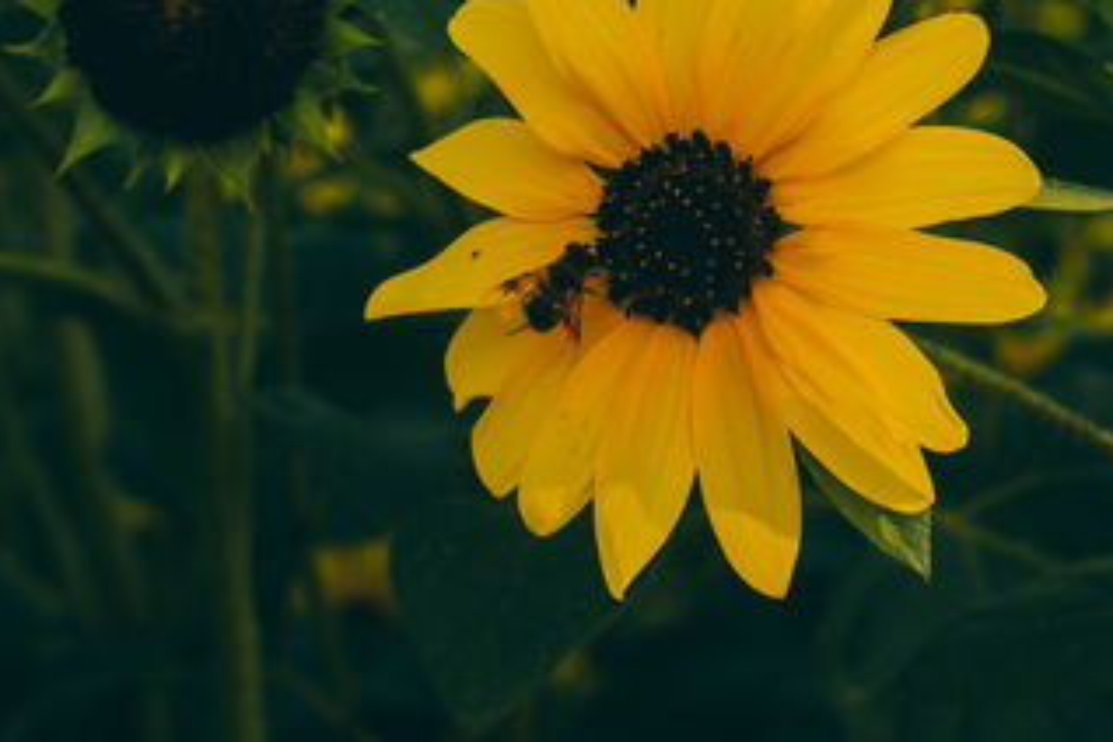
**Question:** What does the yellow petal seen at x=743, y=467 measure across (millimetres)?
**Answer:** Approx. 11 mm

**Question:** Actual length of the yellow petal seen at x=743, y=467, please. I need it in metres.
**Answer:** Approx. 0.032 m

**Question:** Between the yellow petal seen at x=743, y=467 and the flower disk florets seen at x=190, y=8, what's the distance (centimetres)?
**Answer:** Approx. 8.2 cm

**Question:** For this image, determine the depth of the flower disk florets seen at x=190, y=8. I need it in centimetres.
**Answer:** Approx. 26.1 cm

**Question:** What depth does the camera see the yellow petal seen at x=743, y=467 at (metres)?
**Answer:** Approx. 0.261 m

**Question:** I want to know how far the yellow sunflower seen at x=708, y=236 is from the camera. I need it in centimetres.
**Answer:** Approx. 27.0 cm

